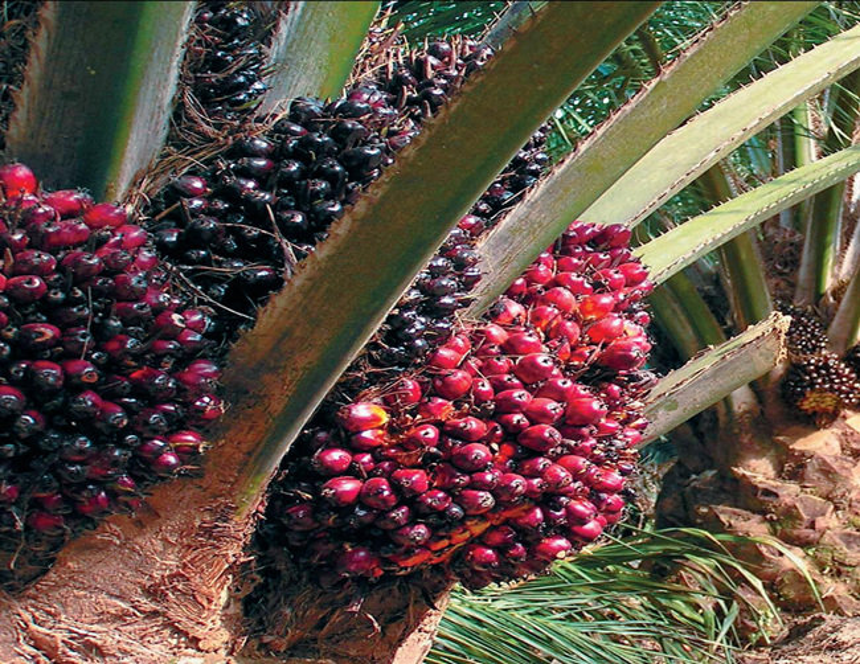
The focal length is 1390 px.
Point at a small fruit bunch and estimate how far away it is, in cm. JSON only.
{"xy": [487, 434], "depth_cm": 131.1}
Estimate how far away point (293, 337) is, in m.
1.218
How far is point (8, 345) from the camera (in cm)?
112.7
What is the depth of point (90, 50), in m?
1.147
